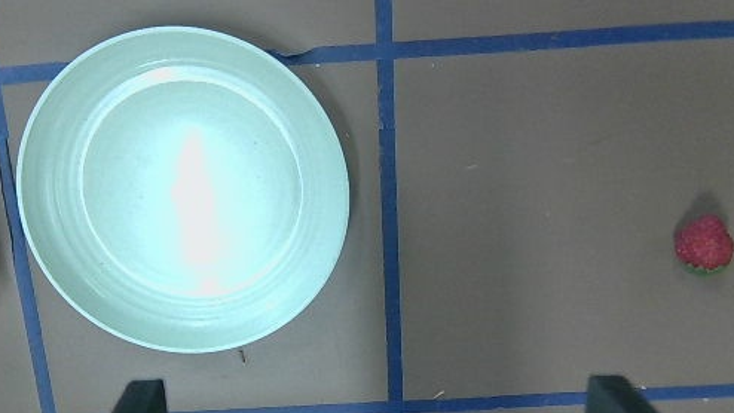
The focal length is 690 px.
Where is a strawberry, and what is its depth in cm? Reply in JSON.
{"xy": [705, 241], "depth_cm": 41.4}
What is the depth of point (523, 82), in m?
0.413
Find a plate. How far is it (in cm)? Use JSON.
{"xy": [183, 187], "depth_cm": 42.8}
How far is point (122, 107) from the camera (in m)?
0.414
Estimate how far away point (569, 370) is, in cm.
46.3
